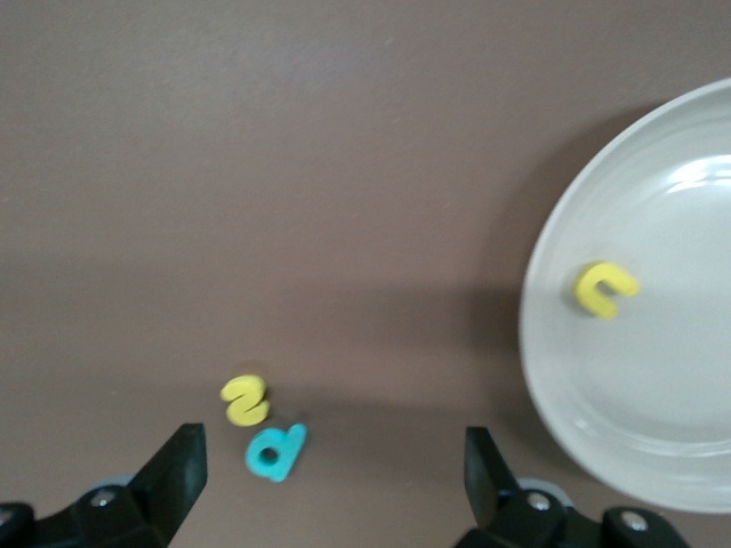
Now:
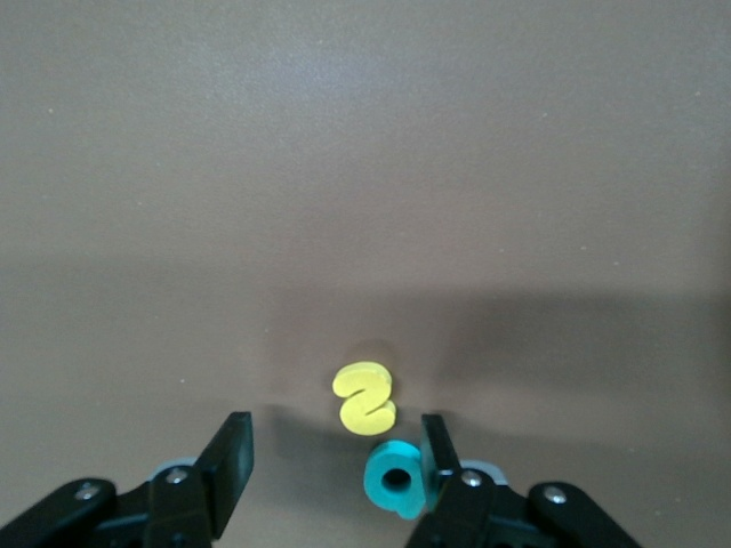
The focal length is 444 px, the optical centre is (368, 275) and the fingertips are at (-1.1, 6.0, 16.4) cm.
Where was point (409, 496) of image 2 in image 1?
[278, 465]
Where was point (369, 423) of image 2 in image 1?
[247, 418]
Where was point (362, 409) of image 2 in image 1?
[242, 408]
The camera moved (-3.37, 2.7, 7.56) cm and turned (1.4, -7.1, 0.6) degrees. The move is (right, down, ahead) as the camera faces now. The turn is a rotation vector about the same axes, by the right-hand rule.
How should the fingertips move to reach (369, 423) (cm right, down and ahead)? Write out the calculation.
Match in image 1: (247, 418)
Lens distortion: small
With the camera's turn undone = (247, 418) rotated by (-1.4, 7.1, -0.6) degrees = (305, 427)
Disparity in x = 305 - 369 = -64 px
Pixels from centre = 305 - 368 = -63 px
Depth = (focal length * move right - pixels from centre * move ahead) / disparity = (444 * (-3.37) - (-63) * 7.56) / (-64) = (-1496.28 - (-476.28)) / (-64) = -1020 / (-64) = 15.9 cm
Right of the camera = (x - centre x) * depth / focal length = (369 - 368) * 15.9 / 444 = 0.0 cm
Down from the camera = (y - centre y) * depth / focal length = (423 - 275) * 15.9 / 444 = 5.3 cm
Offset = (right, down, depth) - fingertips = (0.0, 5.3, 15.9) - (-1.1, 6.0, 16.4) = (1.1, -0.7, -0.5) cm
Between the fingers? yes
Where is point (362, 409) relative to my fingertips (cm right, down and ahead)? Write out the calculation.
Match in image 1: (242, 408)
Lens distortion: small
With the camera's turn undone = (242, 408) rotated by (-1.4, 7.1, -0.6) degrees = (300, 417)
Disparity in x = 300 - 362 = -62 px
Pixels from centre = 300 - 368 = -68 px
Depth = (focal length * move right - pixels from centre * move ahead) / disparity = (444 * (-3.37) - (-68) * 7.56) / (-62) = (-1496.28 - (-514.08)) / (-62) = -982.2 / (-62) = 15.8 cm
Right of the camera = (x - centre x) * depth / focal length = (362 - 368) * 15.8 / 444 = -0.2 cm
Down from the camera = (y - centre y) * depth / focal length = (409 - 275) * 15.8 / 444 = 4.8 cm
Offset = (right, down, depth) - fingertips = (-0.2, 4.8, 15.8) - (-1.1, 6.0, 16.4) = (0.9, -1.2, -0.6) cm
Between the fingers? maybe
